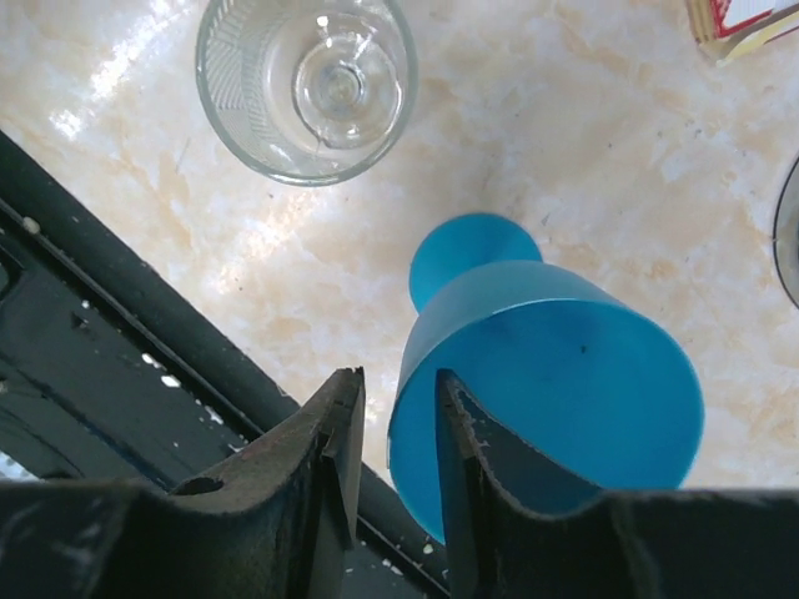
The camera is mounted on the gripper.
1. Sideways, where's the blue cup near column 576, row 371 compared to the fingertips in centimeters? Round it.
6 cm to the right.
